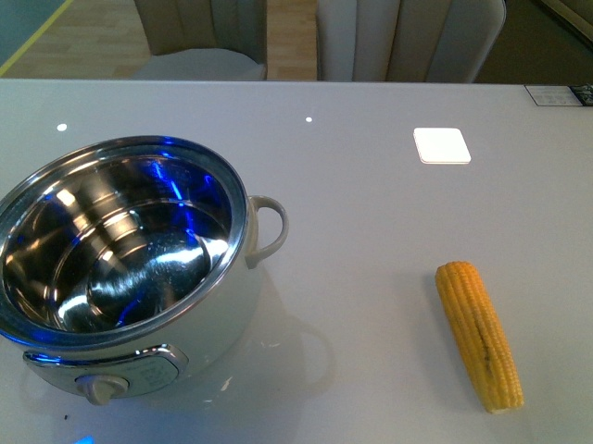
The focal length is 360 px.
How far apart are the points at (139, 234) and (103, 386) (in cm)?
18.2
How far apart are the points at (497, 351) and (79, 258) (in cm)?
46.0
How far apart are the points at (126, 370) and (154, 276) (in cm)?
13.0
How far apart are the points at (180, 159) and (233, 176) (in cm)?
7.4
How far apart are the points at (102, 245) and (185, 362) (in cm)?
19.4
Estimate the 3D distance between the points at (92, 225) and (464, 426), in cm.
45.1
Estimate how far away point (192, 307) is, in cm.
28.1
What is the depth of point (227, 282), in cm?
30.3
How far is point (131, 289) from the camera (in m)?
0.38
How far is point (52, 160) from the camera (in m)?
0.38
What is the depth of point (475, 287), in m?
0.40
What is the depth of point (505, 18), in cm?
96.3
